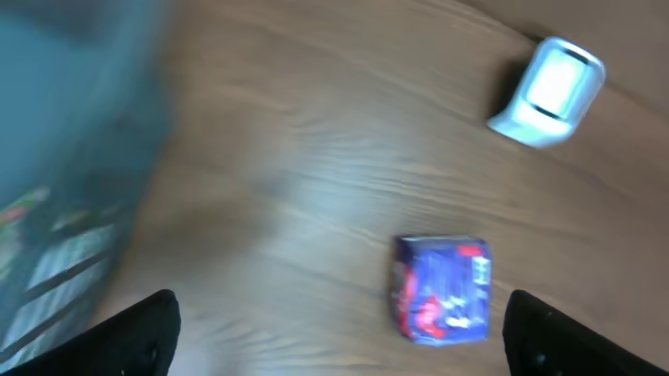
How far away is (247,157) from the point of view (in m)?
0.430

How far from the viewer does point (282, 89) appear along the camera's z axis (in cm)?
44.1

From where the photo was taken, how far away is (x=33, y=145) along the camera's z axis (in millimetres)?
355

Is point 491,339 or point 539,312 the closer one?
point 539,312

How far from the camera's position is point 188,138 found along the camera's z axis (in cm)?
41.4

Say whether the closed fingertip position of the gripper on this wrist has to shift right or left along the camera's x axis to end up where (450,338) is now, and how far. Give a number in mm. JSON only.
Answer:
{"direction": "right", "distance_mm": 145}

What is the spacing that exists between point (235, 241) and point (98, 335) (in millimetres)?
369

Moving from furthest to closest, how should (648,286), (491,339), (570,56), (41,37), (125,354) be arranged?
(648,286) → (491,339) → (570,56) → (41,37) → (125,354)

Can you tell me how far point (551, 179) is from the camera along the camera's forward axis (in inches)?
21.16

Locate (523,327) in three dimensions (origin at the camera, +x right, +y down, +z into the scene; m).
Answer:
(0.043, 0.032, 0.078)

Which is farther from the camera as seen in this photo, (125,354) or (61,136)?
(61,136)

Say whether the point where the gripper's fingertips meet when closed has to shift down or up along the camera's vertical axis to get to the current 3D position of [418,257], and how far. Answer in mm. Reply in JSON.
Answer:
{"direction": "down", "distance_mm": 52}

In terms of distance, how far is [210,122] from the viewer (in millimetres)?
420

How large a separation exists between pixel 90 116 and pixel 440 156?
1.442 ft

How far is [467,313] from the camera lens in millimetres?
434

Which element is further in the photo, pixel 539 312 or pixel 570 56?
pixel 570 56

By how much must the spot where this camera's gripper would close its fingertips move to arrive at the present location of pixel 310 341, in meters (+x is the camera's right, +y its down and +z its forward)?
(-0.032, 0.167, 0.352)

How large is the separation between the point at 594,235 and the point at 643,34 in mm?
303

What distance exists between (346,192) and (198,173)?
0.190 m

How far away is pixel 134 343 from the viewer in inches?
2.93

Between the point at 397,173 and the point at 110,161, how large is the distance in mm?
351

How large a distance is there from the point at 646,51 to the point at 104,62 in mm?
711

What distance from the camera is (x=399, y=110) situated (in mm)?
479

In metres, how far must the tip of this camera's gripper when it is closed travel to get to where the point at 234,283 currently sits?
0.363

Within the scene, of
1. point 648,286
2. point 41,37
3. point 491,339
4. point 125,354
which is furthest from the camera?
point 648,286

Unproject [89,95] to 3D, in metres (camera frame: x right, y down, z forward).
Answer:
(-0.270, -0.103, 0.368)

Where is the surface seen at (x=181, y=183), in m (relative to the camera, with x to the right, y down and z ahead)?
(-0.188, -0.007, 0.412)
